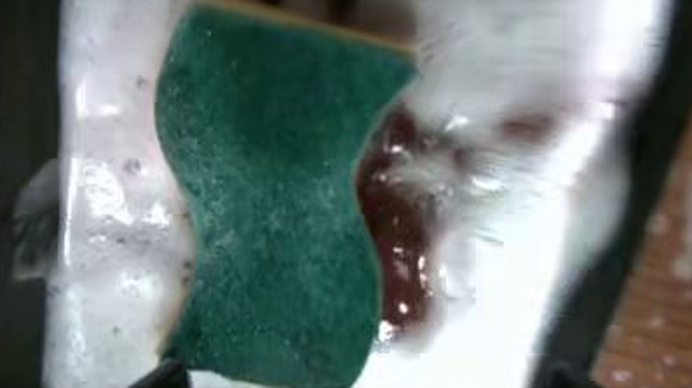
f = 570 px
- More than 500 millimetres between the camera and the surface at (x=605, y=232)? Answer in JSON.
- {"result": false}
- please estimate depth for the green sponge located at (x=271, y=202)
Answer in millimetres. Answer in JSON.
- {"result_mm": 171}
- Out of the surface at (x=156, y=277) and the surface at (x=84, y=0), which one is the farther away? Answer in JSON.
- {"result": "surface at (x=156, y=277)"}
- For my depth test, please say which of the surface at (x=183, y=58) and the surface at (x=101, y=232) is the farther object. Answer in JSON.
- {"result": "surface at (x=101, y=232)"}
